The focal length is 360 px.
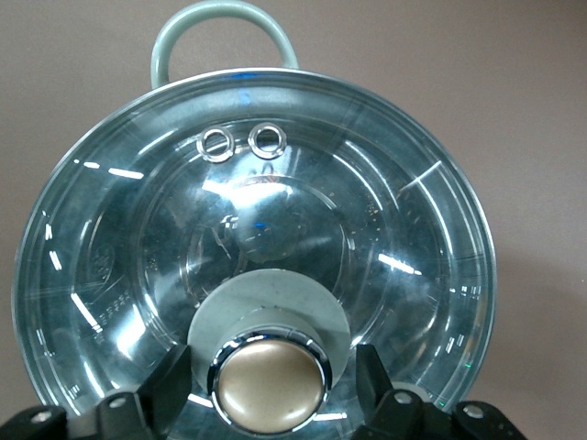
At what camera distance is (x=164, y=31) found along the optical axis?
162mm

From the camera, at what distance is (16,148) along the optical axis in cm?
27.9

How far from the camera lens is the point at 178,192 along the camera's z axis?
7.48 inches

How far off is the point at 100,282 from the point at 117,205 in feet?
0.152

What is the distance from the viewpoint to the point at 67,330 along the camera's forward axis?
190 millimetres

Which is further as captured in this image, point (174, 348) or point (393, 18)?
point (393, 18)

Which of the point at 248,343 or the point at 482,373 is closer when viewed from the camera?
the point at 248,343

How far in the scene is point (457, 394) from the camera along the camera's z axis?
0.194m

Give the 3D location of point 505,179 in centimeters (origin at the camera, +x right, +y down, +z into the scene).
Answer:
(19.2, -4.1, 32.3)

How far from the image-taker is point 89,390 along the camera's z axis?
198 millimetres

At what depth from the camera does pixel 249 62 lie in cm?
28.2

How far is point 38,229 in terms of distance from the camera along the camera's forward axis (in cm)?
16.7

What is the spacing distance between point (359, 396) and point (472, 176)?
0.249 metres

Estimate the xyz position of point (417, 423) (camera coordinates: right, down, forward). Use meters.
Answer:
(0.034, 0.056, 0.100)

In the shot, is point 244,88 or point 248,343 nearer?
point 248,343

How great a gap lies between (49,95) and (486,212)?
15.05 inches

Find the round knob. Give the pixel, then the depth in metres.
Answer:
(269,381), 0.129 metres

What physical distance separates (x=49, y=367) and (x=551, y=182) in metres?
0.412
